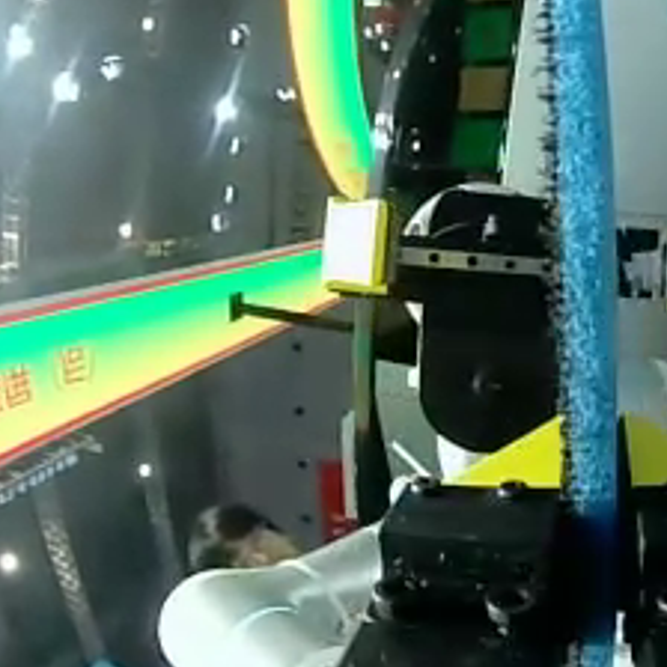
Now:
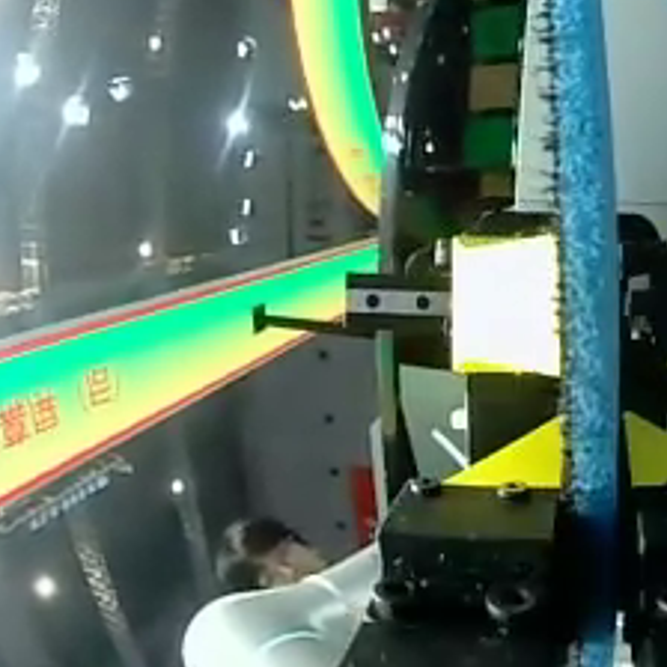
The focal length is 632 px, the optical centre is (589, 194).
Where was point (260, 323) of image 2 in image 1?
[237, 310]
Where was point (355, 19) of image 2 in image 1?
[349, 13]
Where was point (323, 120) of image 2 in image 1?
[311, 112]
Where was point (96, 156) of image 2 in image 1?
[84, 134]
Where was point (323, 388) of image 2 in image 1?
[295, 380]
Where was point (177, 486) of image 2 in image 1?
[145, 470]
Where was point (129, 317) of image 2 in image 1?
[107, 296]
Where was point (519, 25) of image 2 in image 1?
[513, 28]
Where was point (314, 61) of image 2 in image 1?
[305, 52]
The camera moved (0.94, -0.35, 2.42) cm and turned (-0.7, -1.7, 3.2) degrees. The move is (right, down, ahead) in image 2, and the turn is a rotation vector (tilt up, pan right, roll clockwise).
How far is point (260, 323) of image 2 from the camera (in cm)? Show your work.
Match in image 1: (237, 310)
Lens distortion: too large to triangulate
Depth ≈ 564.6 cm
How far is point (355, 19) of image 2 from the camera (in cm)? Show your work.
Match in image 1: (349, 13)
Lens distortion: too large to triangulate
Depth ≈ 616.7 cm
